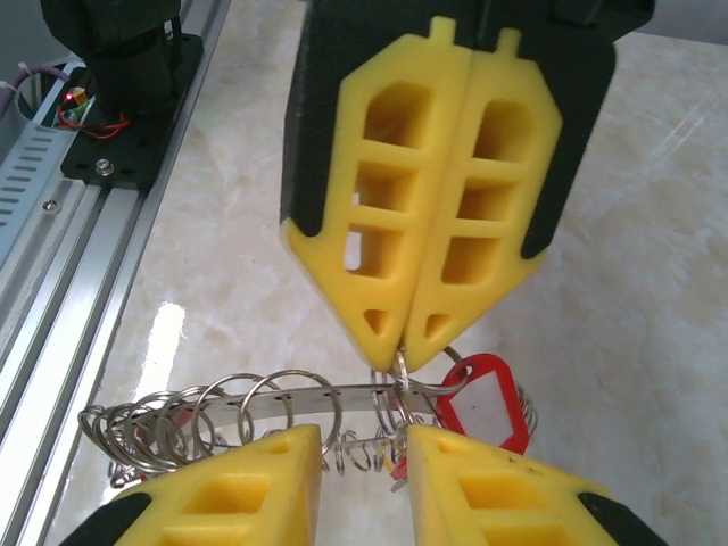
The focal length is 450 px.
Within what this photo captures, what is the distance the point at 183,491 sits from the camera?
0.066 metres

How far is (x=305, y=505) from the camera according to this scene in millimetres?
73

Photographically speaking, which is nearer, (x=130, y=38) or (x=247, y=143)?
(x=130, y=38)

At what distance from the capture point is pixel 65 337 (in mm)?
297

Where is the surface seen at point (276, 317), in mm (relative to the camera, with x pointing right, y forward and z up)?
(-63, 322, -29)

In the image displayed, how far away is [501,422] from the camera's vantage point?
0.116 m

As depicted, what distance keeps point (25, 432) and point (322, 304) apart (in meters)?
0.199

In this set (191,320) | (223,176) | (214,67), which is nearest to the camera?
(191,320)

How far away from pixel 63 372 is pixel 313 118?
299mm

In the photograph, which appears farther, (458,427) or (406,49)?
(458,427)

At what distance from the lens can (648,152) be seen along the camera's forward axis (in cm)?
46.7

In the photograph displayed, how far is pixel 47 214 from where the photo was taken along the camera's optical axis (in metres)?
0.339

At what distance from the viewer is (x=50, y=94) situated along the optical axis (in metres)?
0.403

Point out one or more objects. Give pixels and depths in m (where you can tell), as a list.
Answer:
- keyring [229, 404]
- red-tagged key [493, 398]: 0.114 m

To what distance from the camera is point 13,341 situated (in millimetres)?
291

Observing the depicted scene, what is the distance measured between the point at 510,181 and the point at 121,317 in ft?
1.003

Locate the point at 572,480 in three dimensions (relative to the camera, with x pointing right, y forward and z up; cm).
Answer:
(3.2, 6.7, -3.1)

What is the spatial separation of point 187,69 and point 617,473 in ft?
1.615
